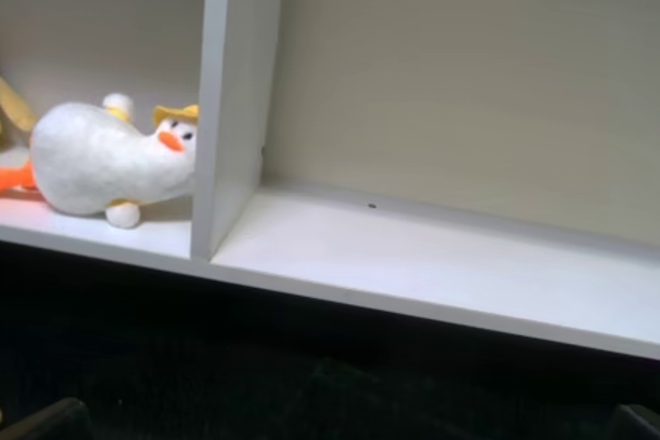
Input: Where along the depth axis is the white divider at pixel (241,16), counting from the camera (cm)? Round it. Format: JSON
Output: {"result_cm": 28}
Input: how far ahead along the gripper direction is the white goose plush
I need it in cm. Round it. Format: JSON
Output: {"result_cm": 23}
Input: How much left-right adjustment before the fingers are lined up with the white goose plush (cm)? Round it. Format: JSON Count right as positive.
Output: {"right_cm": -15}
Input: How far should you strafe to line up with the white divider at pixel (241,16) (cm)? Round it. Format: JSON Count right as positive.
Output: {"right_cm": -5}
